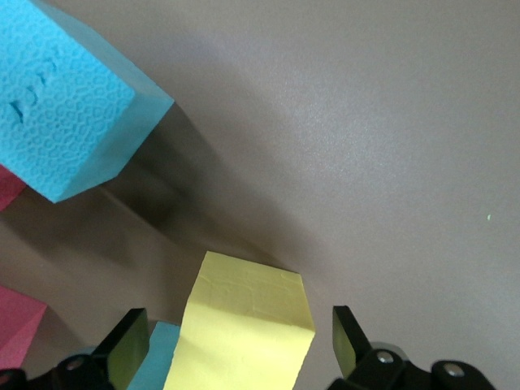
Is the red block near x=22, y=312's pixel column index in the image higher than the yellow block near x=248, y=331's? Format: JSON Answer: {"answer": "no"}
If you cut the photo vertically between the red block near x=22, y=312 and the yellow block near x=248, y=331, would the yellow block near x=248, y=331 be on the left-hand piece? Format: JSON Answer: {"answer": "no"}
